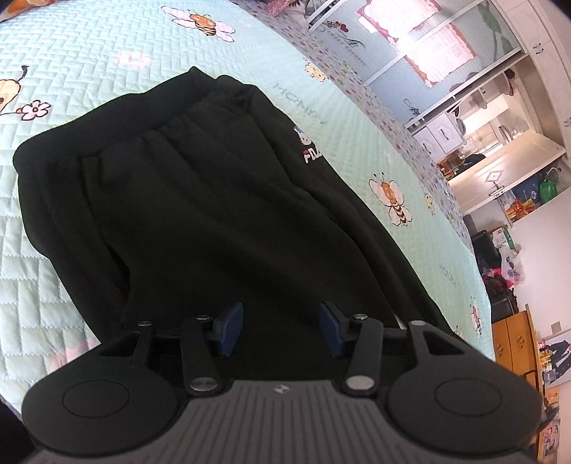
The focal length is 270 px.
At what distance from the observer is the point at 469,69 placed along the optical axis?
4.899ft

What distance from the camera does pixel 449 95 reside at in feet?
5.730

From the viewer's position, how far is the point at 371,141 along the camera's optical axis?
0.653m

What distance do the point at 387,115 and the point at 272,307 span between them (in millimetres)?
1265

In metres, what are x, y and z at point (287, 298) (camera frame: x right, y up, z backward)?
(0.005, -0.038, -0.179)

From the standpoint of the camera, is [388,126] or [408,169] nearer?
[408,169]

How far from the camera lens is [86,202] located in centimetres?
12.6

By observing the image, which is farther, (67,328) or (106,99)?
(106,99)

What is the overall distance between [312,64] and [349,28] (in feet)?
5.328

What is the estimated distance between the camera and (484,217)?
2.208 m

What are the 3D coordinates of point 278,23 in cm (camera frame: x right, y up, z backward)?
(-0.9, 90.6, -82.1)

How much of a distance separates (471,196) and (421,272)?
2.701 meters

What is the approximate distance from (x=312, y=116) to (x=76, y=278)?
48.0 cm

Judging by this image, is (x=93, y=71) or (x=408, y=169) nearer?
(x=93, y=71)

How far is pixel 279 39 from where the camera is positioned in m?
0.648

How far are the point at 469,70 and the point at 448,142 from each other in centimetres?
76.6

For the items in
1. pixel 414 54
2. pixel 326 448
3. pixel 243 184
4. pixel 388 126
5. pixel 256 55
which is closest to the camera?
pixel 326 448

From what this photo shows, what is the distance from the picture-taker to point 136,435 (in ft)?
0.126

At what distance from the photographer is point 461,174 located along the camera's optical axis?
2.885 m

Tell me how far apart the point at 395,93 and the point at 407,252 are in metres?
2.125

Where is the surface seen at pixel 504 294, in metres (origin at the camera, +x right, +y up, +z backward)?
(1.439, -0.335, -1.221)

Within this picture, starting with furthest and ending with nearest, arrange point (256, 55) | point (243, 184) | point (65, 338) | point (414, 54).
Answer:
1. point (414, 54)
2. point (256, 55)
3. point (243, 184)
4. point (65, 338)

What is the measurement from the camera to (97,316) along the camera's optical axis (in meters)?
0.106
